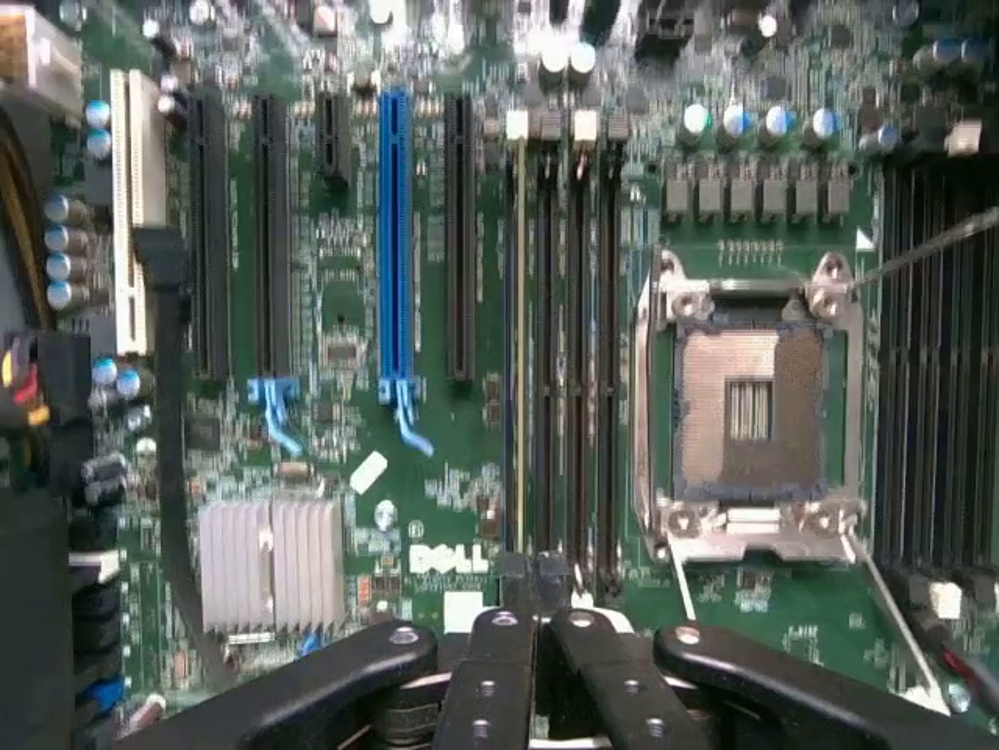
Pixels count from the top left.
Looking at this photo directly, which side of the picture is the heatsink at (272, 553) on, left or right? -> Left.
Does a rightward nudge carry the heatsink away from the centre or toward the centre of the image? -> Toward the centre.
